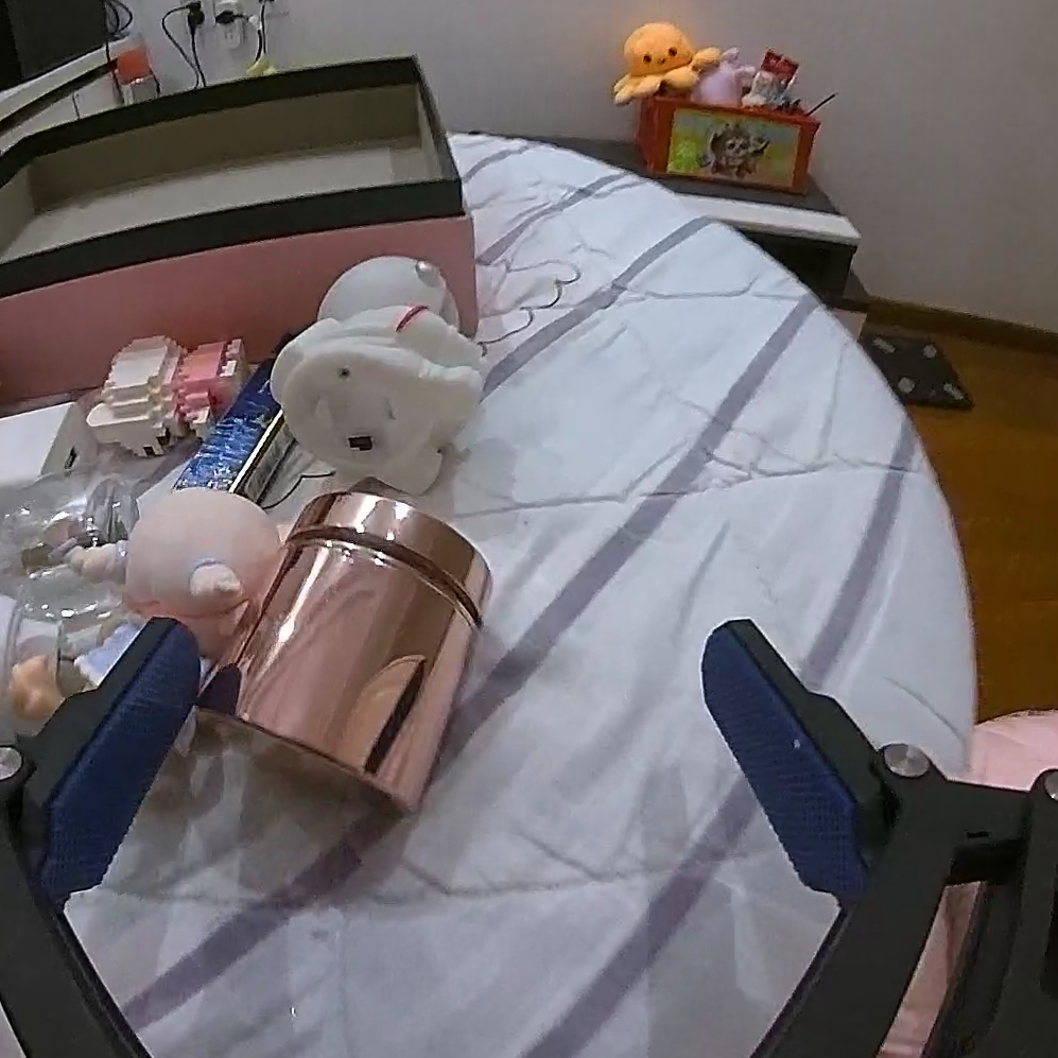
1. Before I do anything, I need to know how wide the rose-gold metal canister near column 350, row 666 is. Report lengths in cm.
4.0 centimeters
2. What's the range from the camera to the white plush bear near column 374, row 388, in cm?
16.4 centimeters
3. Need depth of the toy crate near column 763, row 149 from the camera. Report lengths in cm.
102.2 centimeters
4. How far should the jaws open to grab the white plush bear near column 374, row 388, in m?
0.049 meters
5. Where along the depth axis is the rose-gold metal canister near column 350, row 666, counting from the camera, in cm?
10.5 centimeters
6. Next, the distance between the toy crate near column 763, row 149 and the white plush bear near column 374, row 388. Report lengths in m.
1.181 meters
